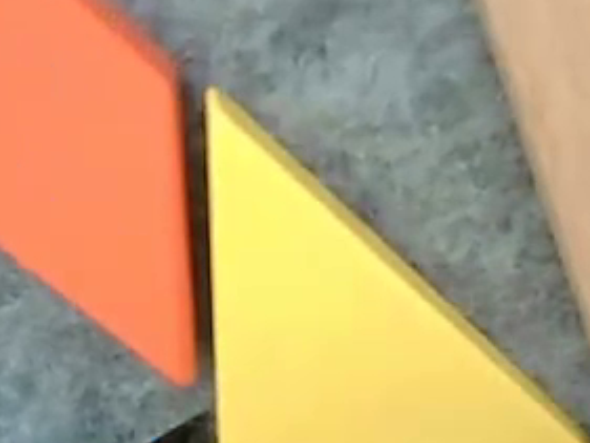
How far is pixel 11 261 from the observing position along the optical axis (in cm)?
10.7

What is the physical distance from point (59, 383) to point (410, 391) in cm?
4.2

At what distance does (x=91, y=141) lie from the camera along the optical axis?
91 millimetres

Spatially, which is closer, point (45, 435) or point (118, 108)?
point (118, 108)

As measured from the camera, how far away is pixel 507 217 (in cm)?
10.7

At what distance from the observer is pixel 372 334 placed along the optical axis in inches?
4.08

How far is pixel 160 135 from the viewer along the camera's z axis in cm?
9.1

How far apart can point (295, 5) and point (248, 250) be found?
2.5 centimetres

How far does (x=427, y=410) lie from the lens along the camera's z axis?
108 millimetres

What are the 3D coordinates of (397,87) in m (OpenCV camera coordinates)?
(0.011, -0.014, 0.100)

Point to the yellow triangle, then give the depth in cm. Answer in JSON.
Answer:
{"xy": [349, 408], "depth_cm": 10.7}

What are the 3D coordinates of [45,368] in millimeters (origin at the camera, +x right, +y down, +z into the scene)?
(-30, 18, 113)

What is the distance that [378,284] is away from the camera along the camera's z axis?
101mm

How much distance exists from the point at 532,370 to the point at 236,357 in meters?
0.037

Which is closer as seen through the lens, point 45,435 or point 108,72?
point 108,72

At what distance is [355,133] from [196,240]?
0.070ft

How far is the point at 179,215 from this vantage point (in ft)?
0.312
